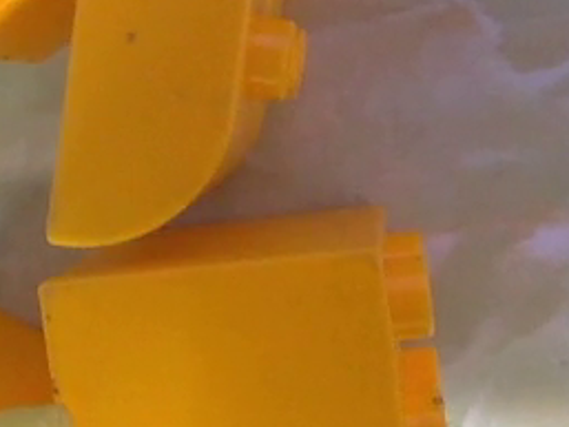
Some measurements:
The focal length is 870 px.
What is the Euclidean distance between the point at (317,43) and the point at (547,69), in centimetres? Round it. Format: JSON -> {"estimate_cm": 3}
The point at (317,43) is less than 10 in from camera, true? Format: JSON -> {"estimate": true}
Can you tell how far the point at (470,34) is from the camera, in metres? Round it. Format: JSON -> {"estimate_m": 0.12}
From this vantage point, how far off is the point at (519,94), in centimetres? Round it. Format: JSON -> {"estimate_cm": 12}
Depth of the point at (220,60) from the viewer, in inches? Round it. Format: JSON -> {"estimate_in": 4}
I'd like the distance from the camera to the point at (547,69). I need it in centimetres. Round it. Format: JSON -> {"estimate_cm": 12}
